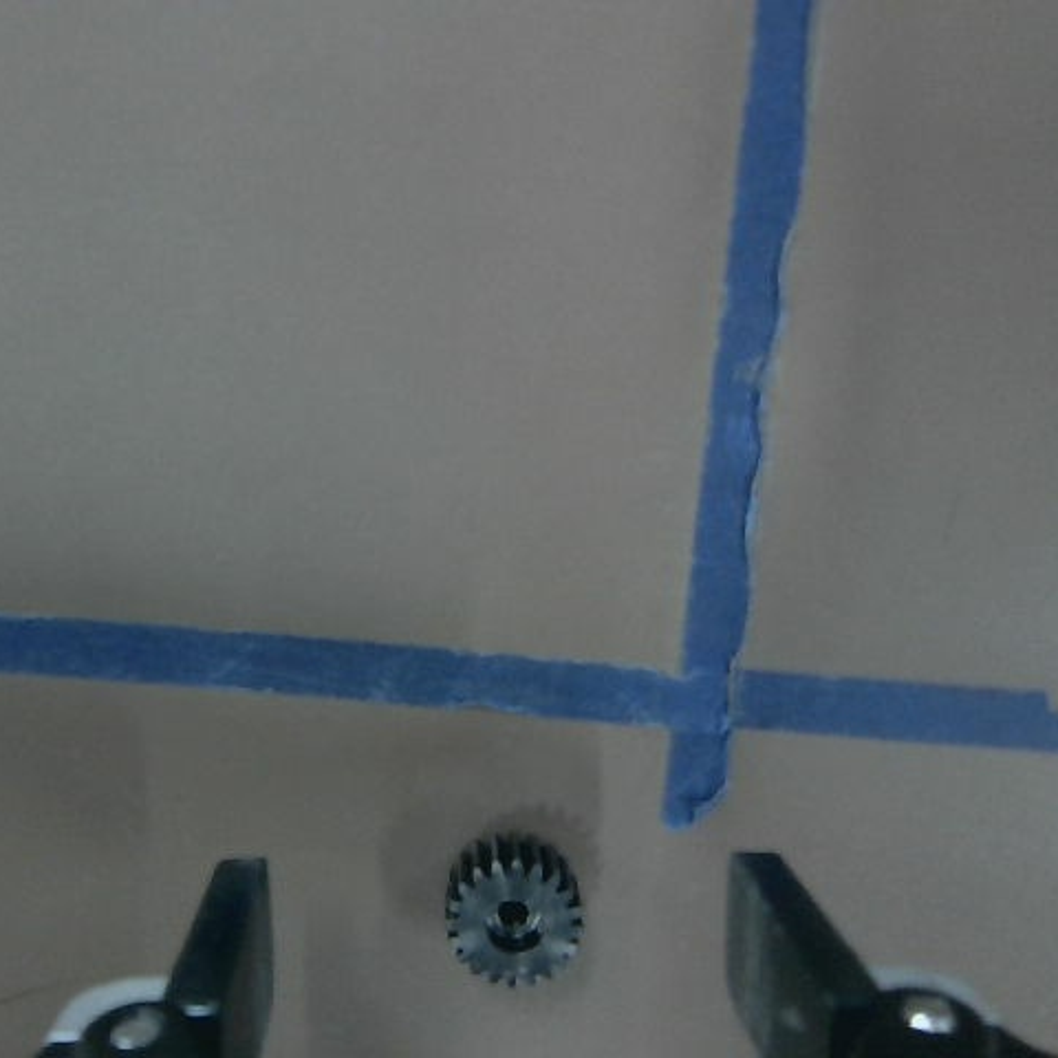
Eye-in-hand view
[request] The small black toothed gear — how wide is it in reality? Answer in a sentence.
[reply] Measured across, the small black toothed gear comes to 2.2 cm.
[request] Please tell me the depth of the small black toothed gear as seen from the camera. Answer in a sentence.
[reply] Relative to the camera, the small black toothed gear sits at a depth of 16.6 cm.
